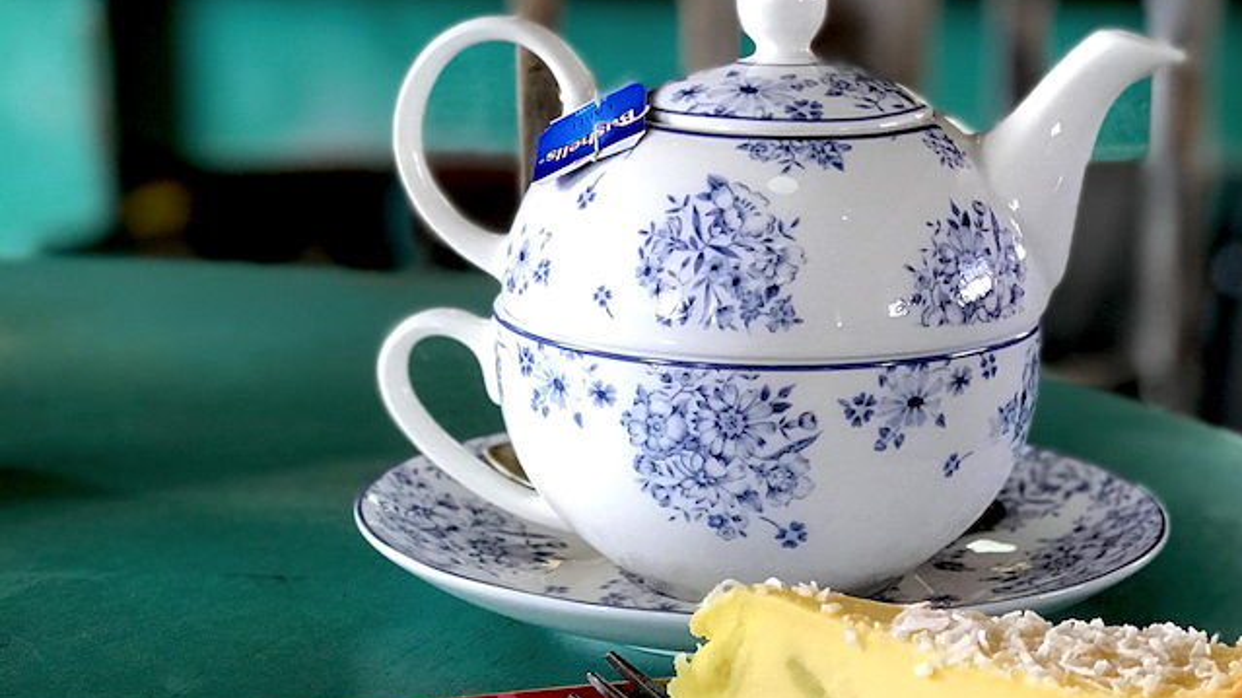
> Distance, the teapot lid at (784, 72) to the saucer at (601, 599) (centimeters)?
10.9cm
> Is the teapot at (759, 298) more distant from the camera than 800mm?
no
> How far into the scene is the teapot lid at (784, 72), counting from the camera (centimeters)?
62.0cm
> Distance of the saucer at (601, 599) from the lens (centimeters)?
61.4cm
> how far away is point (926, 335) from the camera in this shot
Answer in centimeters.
60.9cm
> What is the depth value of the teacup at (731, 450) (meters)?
0.602m
